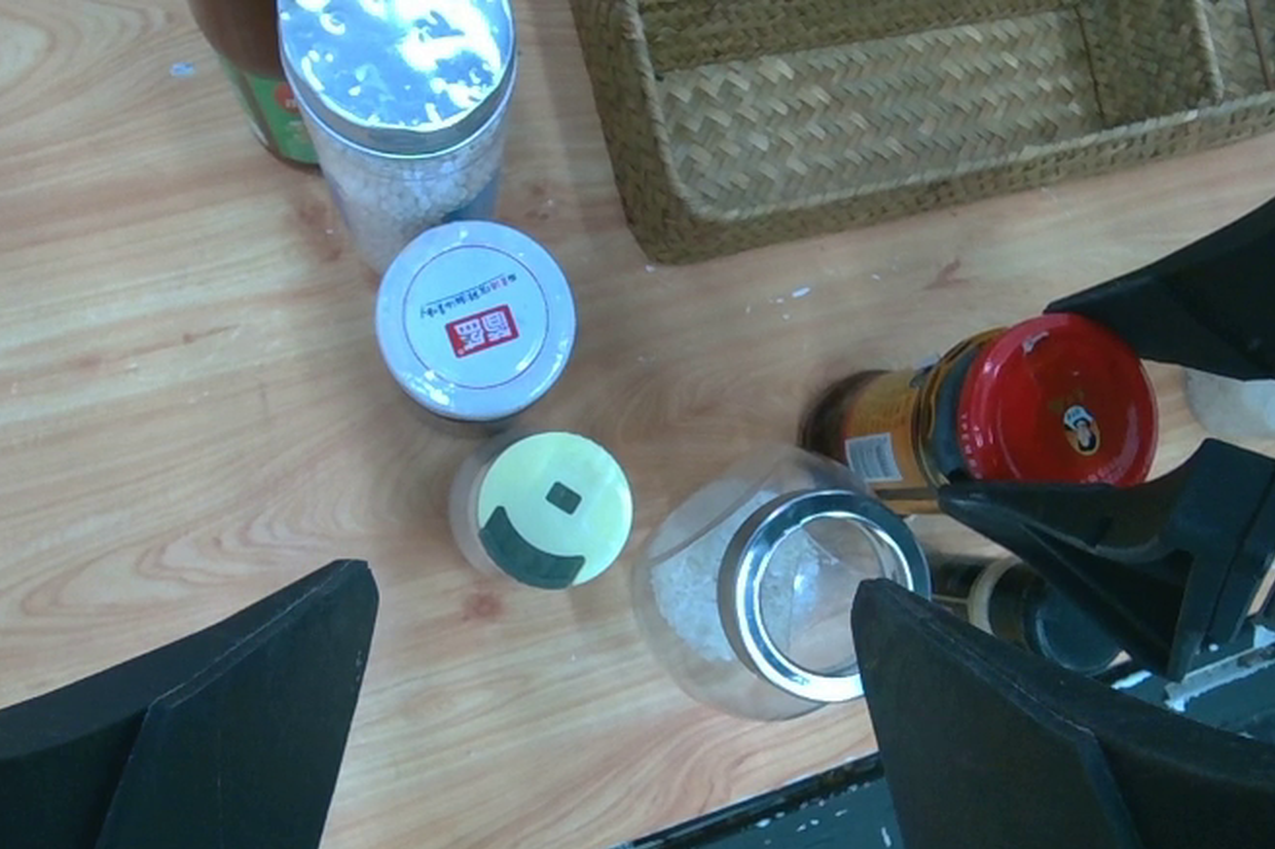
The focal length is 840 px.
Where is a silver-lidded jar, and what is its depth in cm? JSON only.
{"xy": [400, 67], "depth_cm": 20.1}
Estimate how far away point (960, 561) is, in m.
0.352
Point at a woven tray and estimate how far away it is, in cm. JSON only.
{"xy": [806, 115], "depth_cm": 38.1}
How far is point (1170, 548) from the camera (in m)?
0.171
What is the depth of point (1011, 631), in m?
0.293
